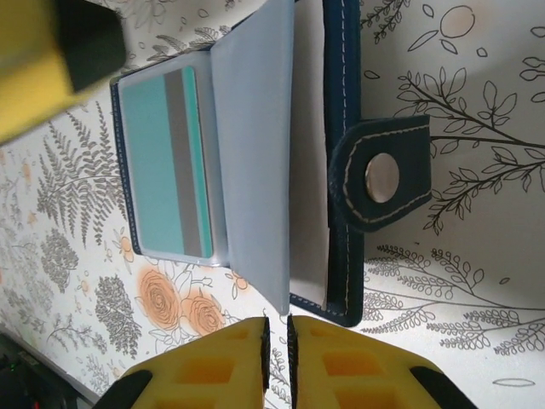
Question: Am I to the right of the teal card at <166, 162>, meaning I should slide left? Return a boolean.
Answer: true

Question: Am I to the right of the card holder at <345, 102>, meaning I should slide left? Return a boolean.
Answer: false

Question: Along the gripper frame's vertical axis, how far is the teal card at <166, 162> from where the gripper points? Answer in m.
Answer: Jog 0.022 m up.

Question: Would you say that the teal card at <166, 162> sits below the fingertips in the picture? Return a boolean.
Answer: False.

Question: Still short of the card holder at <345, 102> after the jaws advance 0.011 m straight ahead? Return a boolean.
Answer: true

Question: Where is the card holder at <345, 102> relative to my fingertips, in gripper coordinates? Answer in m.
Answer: Go 0.018 m right, 0.059 m up and 0.023 m forward.

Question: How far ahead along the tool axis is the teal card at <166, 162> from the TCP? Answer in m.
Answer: Approximately 0.086 m.

